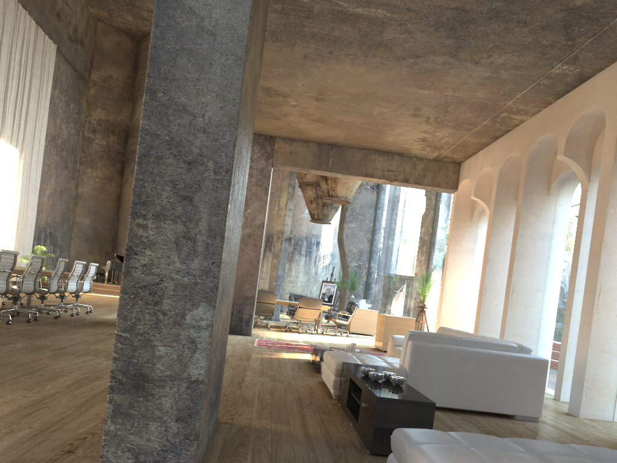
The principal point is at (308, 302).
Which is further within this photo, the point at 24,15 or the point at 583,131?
the point at 24,15

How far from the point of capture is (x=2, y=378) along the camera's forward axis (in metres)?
4.07

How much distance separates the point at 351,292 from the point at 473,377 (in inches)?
443

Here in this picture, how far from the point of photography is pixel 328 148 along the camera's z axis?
10.2 meters

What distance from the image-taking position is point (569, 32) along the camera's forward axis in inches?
208

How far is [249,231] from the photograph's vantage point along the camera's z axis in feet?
33.2

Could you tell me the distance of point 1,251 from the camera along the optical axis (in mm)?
6916

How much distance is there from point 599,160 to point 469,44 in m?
2.21

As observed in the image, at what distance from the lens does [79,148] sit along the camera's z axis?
22.8 meters

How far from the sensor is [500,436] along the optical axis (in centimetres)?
425

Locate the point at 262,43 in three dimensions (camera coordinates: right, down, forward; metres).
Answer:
(-0.29, -1.66, 3.38)

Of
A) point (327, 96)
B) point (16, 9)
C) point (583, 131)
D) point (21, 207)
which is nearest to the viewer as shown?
point (583, 131)

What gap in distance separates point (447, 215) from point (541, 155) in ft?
58.8

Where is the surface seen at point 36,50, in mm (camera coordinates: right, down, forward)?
(-9080, -8413, 17674)

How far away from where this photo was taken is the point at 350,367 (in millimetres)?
4469

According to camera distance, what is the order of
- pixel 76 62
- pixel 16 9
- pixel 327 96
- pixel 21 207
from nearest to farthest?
pixel 327 96
pixel 16 9
pixel 21 207
pixel 76 62

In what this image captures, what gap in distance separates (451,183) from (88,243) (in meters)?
18.2

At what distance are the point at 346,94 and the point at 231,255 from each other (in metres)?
5.45

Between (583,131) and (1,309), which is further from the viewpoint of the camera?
(1,309)

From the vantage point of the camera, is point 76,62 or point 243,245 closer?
point 243,245

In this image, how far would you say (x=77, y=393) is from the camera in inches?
153

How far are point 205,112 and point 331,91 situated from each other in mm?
5596

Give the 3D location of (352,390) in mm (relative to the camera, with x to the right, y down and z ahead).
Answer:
(359, 707, 4294)
